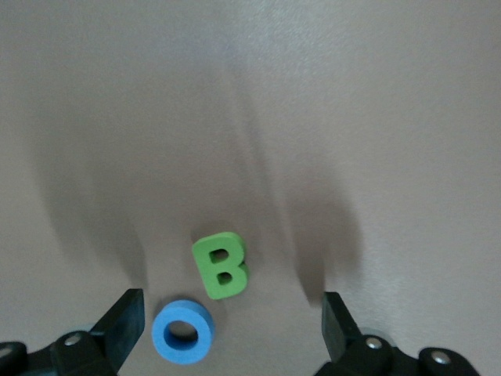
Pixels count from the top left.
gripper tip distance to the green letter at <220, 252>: 3.2 centimetres
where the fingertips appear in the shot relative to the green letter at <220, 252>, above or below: below
